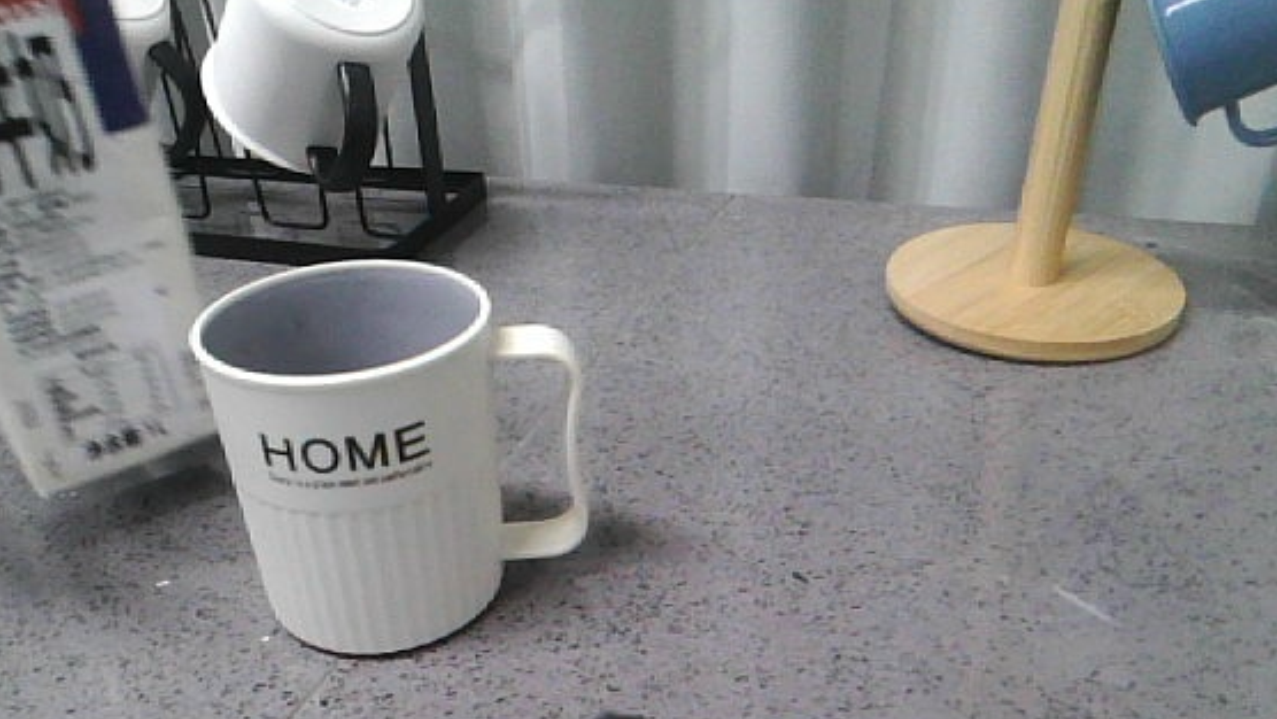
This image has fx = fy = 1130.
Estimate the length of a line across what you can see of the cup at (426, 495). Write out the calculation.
Real span ≈ 11.6 cm
Edge pixels: (356, 263), (466, 626)
Span in pixels = √((466 - 356)² + (626 - 263)²) = 379 px
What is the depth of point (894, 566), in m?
0.365
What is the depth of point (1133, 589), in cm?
35.0
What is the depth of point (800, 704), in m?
0.316
